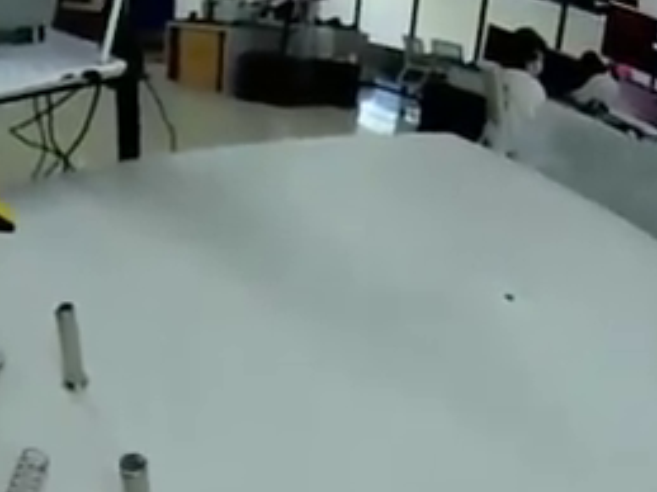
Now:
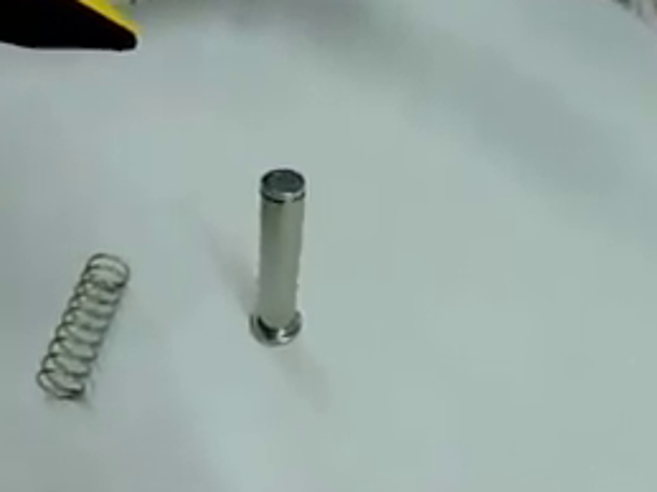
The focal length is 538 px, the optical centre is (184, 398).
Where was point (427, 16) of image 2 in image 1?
[250, 185]
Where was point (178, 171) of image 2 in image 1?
[41, 308]
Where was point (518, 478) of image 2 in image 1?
[192, 448]
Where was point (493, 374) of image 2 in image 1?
[189, 403]
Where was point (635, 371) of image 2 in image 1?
[297, 400]
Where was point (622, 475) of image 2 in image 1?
[268, 449]
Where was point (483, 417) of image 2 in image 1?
[177, 422]
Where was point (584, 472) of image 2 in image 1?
[238, 447]
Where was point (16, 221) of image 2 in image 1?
out of view
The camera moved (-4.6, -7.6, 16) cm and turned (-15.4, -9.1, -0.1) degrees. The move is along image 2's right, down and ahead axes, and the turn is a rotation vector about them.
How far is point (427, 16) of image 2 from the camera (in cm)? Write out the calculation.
In image 1: (250, 185)
Lens distortion: too large to triangulate
Estimated depth ≈ 36.3 cm
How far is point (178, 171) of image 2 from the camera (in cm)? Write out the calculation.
In image 1: (41, 308)
Lens distortion: too large to triangulate
Estimated depth ≈ 22.8 cm
